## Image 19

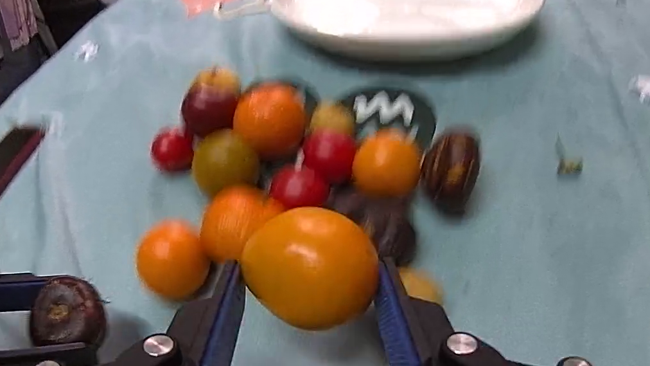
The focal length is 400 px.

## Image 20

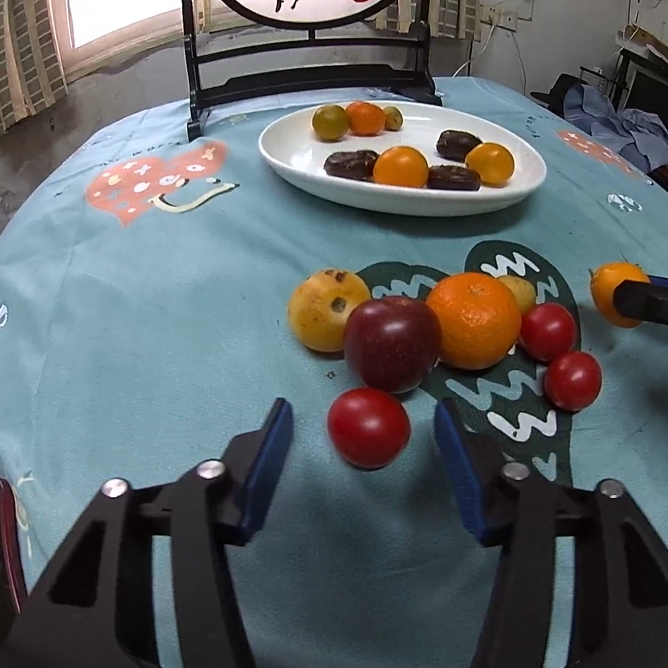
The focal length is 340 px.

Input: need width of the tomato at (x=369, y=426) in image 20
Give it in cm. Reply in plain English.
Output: For the tomato at (x=369, y=426) in image 20, the width is 2.8cm.
